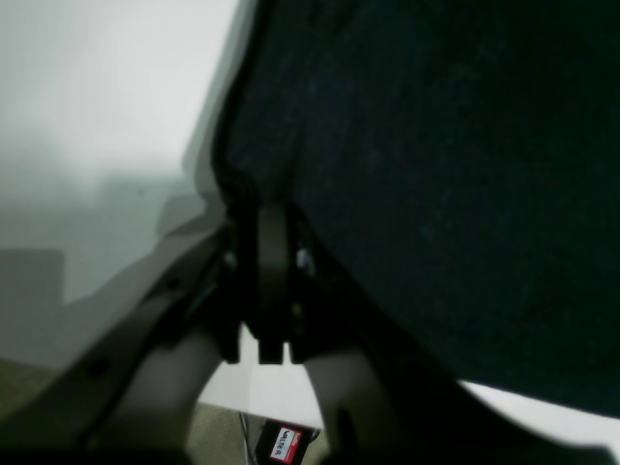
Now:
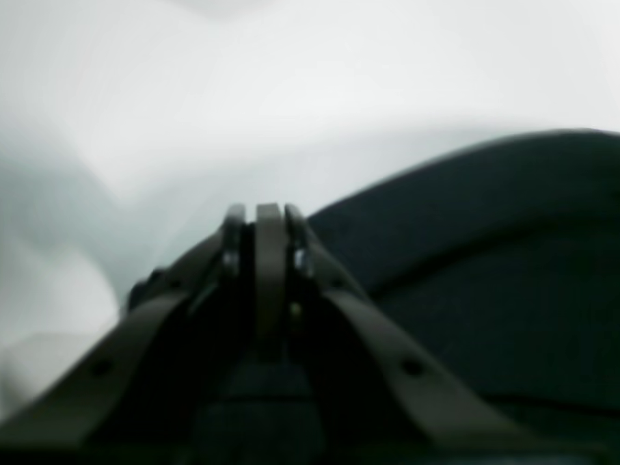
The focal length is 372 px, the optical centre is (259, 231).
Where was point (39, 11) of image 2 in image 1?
out of view
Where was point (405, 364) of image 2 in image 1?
on the gripper
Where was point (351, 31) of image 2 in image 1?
out of view
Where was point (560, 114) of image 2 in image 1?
out of view
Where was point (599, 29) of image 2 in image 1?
out of view
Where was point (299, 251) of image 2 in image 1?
on the gripper
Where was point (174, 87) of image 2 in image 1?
out of view
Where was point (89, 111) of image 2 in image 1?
out of view
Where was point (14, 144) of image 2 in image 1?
out of view
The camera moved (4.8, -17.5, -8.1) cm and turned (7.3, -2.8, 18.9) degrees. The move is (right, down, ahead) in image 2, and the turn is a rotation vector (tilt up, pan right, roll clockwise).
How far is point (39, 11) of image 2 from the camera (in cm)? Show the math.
Match in image 1: out of view, so can't triangulate
Depth ≈ 22.9 cm
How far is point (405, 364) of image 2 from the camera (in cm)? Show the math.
Match in image 1: it moves with the camera, so can't triangulate
Depth ≈ 6.3 cm
